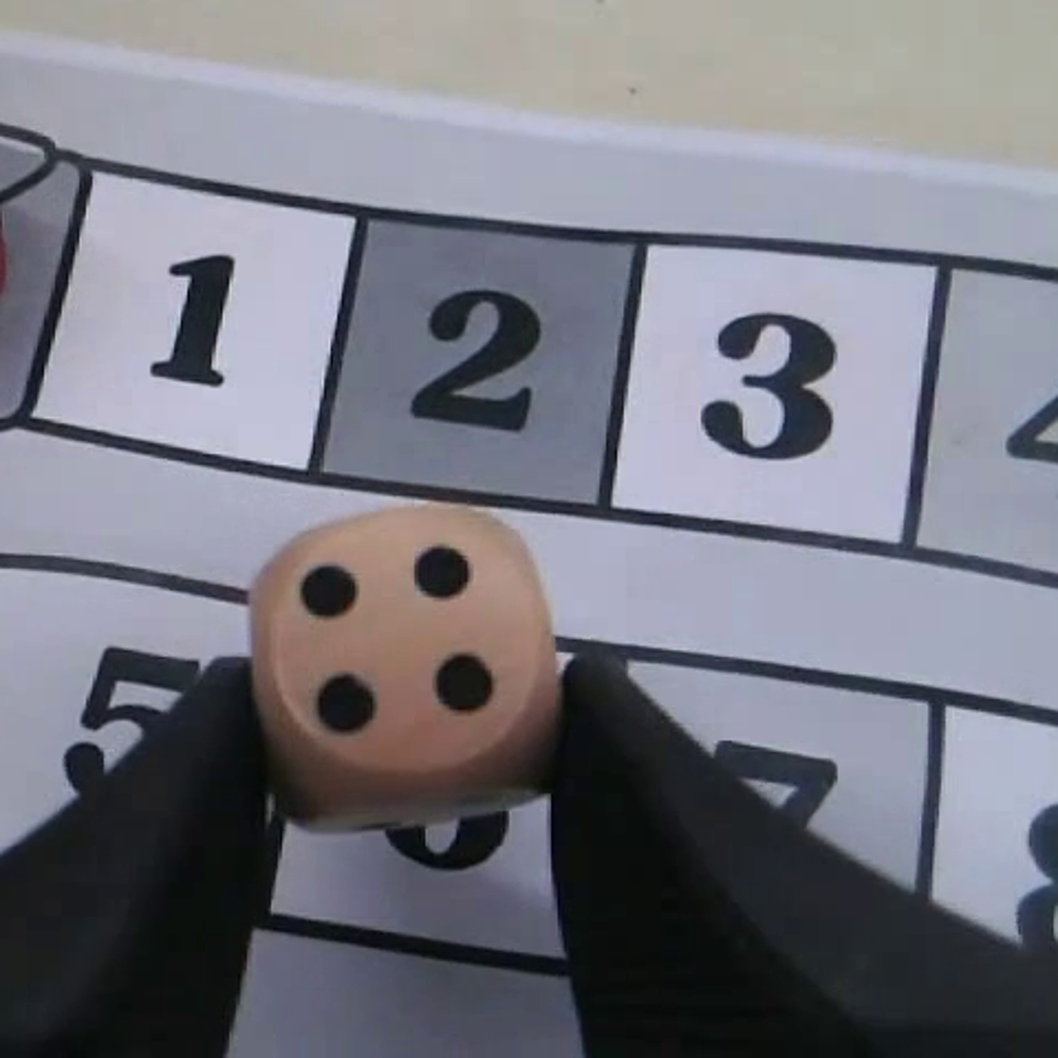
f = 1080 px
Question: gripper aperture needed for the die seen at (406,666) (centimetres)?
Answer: roughly 3.0 cm

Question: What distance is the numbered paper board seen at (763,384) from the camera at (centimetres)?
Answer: roughly 17.2 cm

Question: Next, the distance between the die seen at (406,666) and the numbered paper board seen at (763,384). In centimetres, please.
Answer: roughly 9.4 cm

